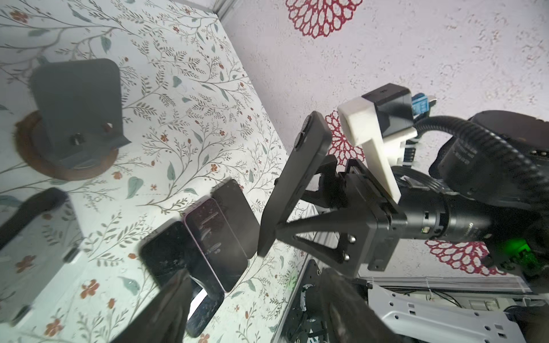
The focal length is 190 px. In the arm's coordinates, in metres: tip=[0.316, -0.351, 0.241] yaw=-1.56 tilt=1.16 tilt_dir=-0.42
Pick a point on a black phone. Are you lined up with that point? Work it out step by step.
Black phone: at (310, 142)
Spot straight below the gripper: (125, 284)
Offset right in the picture ≈ 0.049 m
Offset up in the picture ≈ 0.097 m
Picture right, in the arm's axes = (cos(yaw), sin(yaw)) = (cos(-1.56), sin(-1.56)) = (0.011, -1.000)
Picture up, in the arm's axes = (-sin(yaw), cos(yaw)) = (1.000, 0.011)
Move = offset right × picture right + offset up × picture up = 0.049 × (0.011, -1.000) + 0.097 × (1.000, 0.011) = (0.098, -0.048) m
Goal = tip + move = (0.316, -0.351) + (0.098, -0.048) = (0.414, -0.399) m
Length of the move = √(0.098² + (-0.048)²) = 0.109 m
Lined up (within 0.02 m)? 0.109 ≥ 0.02, so no
